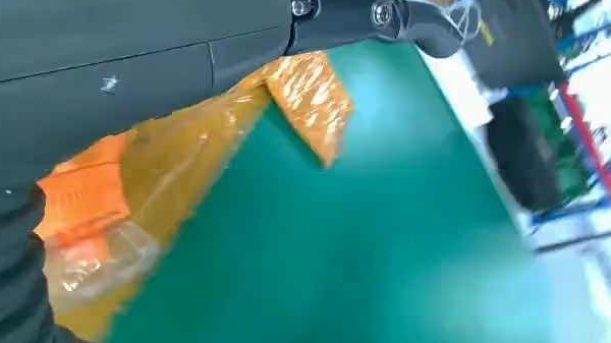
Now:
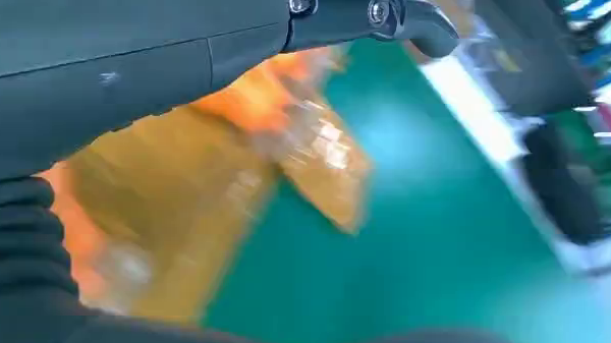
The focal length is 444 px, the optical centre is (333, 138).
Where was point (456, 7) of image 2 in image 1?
out of view
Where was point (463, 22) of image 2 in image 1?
out of view
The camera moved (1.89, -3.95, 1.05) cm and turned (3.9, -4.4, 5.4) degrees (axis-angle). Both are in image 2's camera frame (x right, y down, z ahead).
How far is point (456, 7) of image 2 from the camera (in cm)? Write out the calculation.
In image 1: out of view, so can't triangulate
Depth by eye ≈ 76.6 cm
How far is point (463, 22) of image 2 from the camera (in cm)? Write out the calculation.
In image 1: out of view, so can't triangulate
Depth by eye ≈ 77.5 cm
